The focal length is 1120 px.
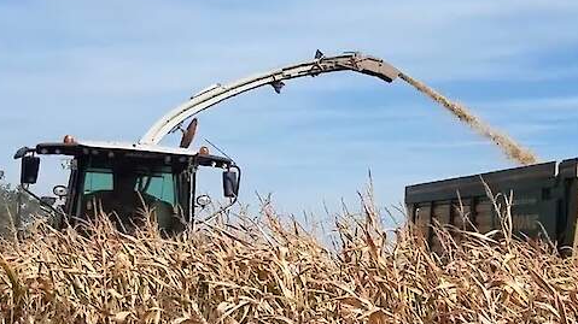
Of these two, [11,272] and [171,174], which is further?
[171,174]

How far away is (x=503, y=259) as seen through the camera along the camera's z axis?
21.6 feet

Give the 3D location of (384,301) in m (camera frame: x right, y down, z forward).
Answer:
(0.56, 0.82, 6.53)

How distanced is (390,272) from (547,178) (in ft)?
10.1

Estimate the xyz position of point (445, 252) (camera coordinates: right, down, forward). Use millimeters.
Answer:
(1071, 618, 7585)

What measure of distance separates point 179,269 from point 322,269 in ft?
4.17

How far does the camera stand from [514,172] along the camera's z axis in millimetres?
9903

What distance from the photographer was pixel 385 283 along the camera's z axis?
259 inches

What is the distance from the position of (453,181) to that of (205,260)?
3.94 metres

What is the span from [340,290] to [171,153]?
5.70 metres

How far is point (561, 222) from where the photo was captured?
9122mm

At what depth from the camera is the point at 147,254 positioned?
27.8ft

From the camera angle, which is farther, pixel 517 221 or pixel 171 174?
pixel 171 174

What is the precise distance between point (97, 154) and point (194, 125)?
1895mm

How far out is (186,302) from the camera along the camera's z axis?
7386mm

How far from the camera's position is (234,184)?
12.2 meters

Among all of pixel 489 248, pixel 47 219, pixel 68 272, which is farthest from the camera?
pixel 47 219

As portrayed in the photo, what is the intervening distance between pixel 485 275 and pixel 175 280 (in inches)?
99.0

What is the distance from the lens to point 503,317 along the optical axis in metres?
5.80

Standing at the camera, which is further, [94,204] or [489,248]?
[94,204]

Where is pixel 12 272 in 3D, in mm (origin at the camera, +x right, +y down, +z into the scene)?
(-2047, 827, 8459)

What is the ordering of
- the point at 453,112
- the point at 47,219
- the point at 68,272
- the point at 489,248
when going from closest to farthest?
the point at 489,248 → the point at 68,272 → the point at 47,219 → the point at 453,112

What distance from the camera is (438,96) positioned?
51.6ft
